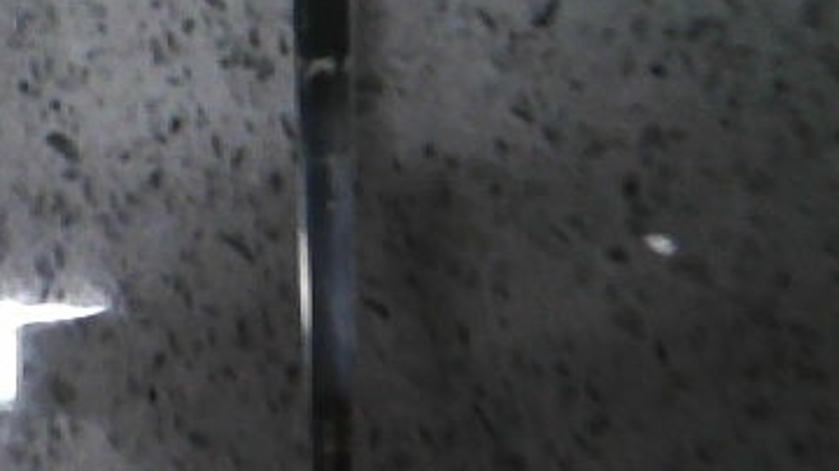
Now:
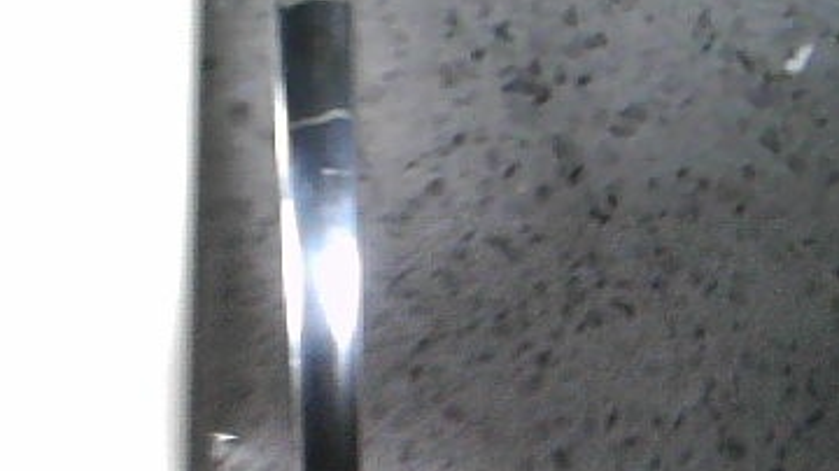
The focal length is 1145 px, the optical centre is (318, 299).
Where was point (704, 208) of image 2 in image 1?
[456, 189]
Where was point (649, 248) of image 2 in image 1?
[399, 239]
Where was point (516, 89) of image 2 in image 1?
[235, 64]
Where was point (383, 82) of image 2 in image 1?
[85, 62]
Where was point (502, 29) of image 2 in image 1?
out of view
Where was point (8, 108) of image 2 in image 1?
out of view
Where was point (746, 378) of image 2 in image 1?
[520, 377]
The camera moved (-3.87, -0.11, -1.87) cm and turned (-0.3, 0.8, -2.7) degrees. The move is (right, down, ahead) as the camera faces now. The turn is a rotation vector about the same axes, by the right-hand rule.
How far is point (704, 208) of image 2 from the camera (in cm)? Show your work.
Same point in image 1: (456, 189)
Lens distortion: small
With the camera's turn undone = (456, 189) rotated by (0.3, -0.8, 2.7) degrees = (445, 189)
Disparity in x = 445 - 704 = -259 px
Pixels from centre = 445 - 318 = 127 px
Depth = (focal length * move right - pixels from centre * move ahead) / disparity = (1145 * (-3.87) - 127 * (-1.87)) / (-259) = (-4431.15 - (-237.49)) / (-259) = -4193.66 / (-259) = 16.2 cm
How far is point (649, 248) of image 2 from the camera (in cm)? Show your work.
Same point in image 1: (399, 239)
Lens distortion: small
With the camera's turn undone = (399, 239) rotated by (0.3, -0.8, 2.7) degrees = (386, 237)
Disparity in x = 386 - 649 = -263 px
Pixels from centre = 386 - 318 = 68 px
Depth = (focal length * move right - pixels from centre * move ahead) / disparity = (1145 * (-3.87) - 68 * (-1.87)) / (-263) = (-4431.15 - (-127.16)) / (-263) = -4303.99 / (-263) = 16.4 cm
